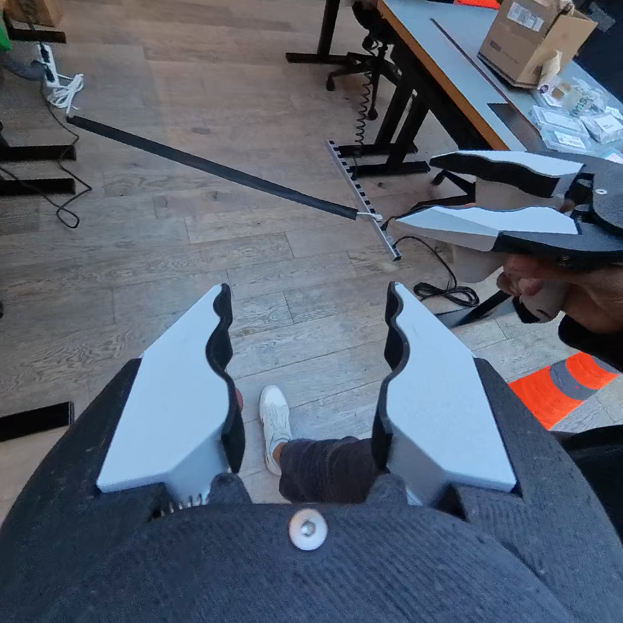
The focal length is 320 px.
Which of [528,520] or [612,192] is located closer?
[528,520]

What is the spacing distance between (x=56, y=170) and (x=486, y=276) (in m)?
1.914

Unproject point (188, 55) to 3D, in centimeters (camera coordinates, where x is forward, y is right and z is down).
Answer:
(212.4, -81.7, -170.5)

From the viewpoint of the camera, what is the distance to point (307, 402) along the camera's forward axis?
3.918 ft

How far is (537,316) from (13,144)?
2.161m

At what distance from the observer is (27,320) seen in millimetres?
1138

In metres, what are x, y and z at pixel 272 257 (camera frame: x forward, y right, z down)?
(1.483, -0.180, -0.252)

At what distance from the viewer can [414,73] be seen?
1160 millimetres

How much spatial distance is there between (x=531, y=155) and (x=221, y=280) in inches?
49.93

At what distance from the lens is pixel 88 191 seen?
1.455 meters

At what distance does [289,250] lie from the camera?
59.93 inches

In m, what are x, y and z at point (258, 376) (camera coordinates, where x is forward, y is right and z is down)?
(1.204, -0.200, 0.250)

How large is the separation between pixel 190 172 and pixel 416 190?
1.306 metres

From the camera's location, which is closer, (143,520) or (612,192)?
(143,520)

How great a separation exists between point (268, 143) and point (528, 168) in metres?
1.915

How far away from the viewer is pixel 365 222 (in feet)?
5.620

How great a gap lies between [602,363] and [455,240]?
38.57 inches

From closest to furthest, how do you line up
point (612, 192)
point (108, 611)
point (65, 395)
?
1. point (108, 611)
2. point (612, 192)
3. point (65, 395)

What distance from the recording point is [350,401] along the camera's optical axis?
1228 mm

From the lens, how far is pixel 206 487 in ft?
0.221

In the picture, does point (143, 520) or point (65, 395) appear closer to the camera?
point (143, 520)

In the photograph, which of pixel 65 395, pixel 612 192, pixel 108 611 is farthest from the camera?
pixel 65 395

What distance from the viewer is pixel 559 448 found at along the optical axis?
66mm
